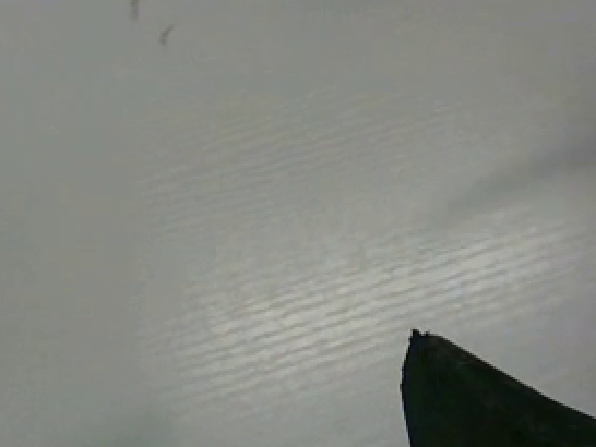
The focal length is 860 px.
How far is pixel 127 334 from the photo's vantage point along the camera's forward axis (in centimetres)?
29.0

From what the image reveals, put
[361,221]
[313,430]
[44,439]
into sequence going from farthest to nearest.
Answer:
[361,221]
[313,430]
[44,439]

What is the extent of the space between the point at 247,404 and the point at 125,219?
3.06 inches

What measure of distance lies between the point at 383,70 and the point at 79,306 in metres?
0.147

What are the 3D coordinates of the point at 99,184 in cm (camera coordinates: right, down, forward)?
(-7.1, -1.4, 29.9)

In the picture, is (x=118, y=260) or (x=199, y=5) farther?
(x=199, y=5)

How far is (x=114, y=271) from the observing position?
0.963 ft

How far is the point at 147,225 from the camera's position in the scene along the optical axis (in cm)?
30.0

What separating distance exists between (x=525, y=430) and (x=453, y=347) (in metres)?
0.038

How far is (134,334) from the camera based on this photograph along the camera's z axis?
0.291 meters

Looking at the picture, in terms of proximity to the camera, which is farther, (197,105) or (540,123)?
(540,123)

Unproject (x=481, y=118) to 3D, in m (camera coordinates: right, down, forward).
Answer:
(0.070, -0.040, 0.343)

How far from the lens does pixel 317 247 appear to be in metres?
0.315

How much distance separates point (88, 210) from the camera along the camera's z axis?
0.296 m

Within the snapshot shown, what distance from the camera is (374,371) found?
1.017ft

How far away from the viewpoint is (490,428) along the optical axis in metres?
0.110

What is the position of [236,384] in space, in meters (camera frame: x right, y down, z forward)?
(-0.022, 0.056, 0.296)

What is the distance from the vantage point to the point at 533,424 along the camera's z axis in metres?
0.104

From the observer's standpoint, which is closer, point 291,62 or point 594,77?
point 291,62

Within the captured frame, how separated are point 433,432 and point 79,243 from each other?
186mm

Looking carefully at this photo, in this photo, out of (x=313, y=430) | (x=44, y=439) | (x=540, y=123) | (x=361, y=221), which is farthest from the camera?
(x=540, y=123)

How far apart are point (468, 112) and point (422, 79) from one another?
0.022 metres

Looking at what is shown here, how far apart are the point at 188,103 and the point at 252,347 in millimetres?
92
